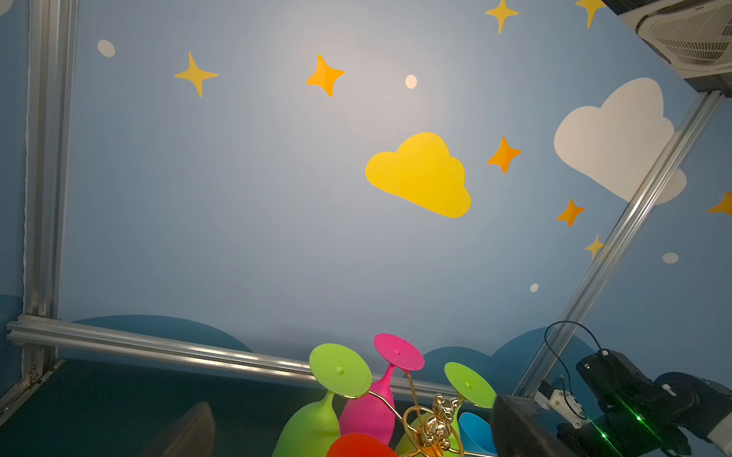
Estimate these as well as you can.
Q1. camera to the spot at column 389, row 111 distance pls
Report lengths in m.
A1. approximately 0.536 m

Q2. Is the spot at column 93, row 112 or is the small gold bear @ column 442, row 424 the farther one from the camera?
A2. the spot at column 93, row 112

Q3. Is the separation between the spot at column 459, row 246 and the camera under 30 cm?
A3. no

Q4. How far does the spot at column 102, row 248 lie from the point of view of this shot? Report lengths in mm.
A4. approximately 477 mm

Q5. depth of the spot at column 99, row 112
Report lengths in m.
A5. approximately 0.432 m

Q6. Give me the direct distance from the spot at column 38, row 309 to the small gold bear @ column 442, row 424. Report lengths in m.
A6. approximately 0.692 m

